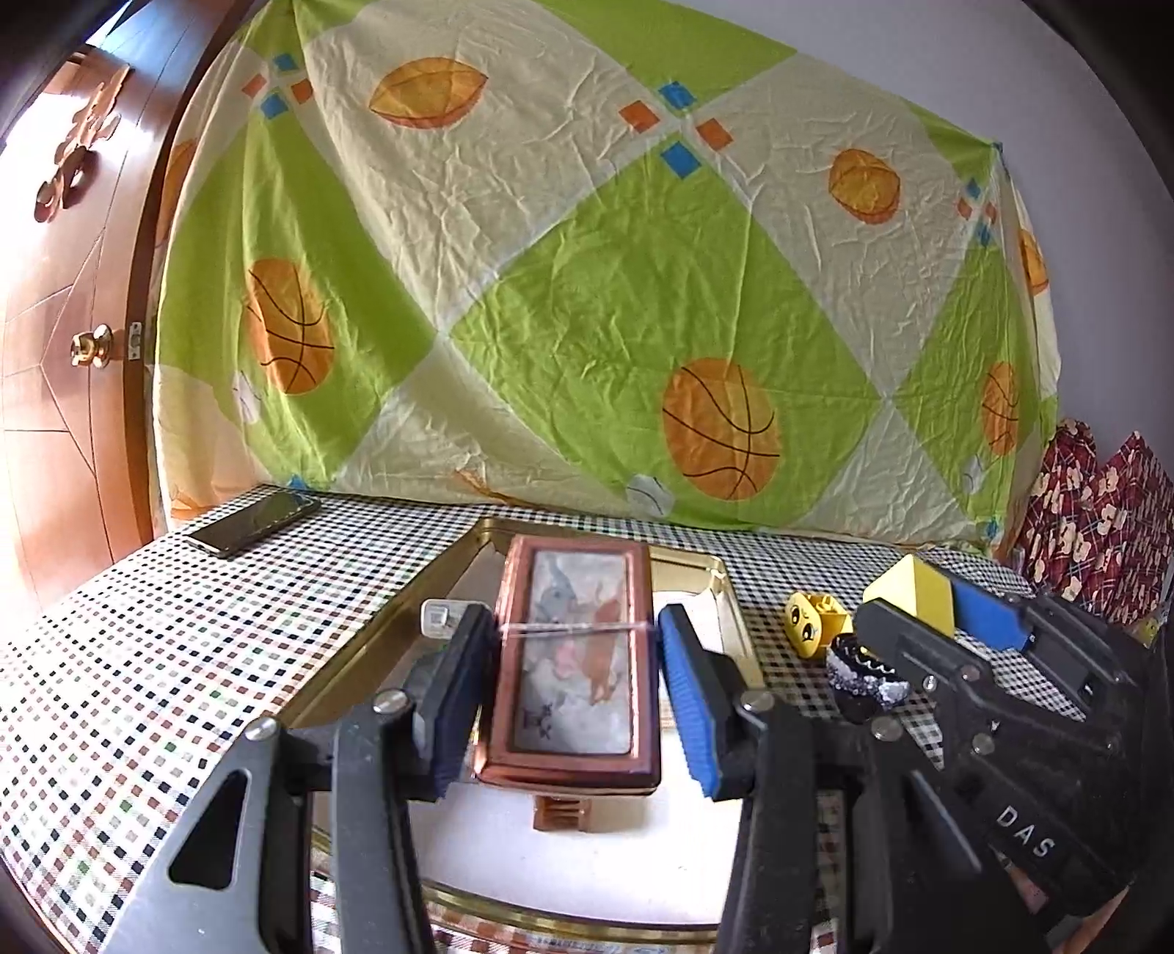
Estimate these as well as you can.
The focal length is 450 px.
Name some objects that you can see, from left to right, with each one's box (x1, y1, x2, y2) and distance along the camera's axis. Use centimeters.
1. black smartphone: [186, 490, 321, 558], 33.8 cm
2. brown hair clip: [475, 536, 660, 795], 9.7 cm
3. yellow toy with eyes: [784, 591, 853, 659], 28.9 cm

